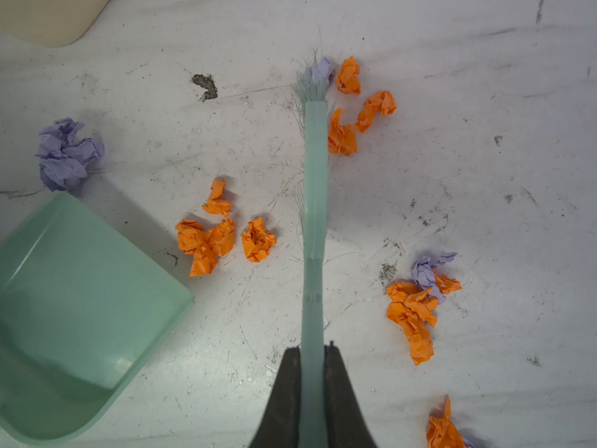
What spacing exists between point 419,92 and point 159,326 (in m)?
0.324

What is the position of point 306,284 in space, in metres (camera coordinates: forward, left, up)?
(0.100, -0.004, -0.022)

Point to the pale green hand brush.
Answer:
[315,174]

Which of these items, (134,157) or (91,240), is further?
(134,157)

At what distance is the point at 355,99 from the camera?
0.252m

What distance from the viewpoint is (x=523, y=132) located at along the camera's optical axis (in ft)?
0.798

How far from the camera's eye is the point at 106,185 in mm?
259

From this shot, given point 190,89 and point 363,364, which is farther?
point 190,89

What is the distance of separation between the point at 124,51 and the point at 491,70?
38.4 cm

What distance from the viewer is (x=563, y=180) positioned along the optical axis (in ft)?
0.784

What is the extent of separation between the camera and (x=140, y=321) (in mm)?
227

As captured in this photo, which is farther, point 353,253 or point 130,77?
point 130,77

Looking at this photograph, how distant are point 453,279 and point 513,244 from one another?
0.078 metres

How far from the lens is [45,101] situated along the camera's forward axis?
0.267 meters

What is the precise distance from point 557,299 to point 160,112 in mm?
427

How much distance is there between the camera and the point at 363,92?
0.252 m

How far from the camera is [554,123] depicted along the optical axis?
24.2 cm

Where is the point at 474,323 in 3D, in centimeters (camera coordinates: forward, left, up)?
(23.5, -16.8, -8.8)
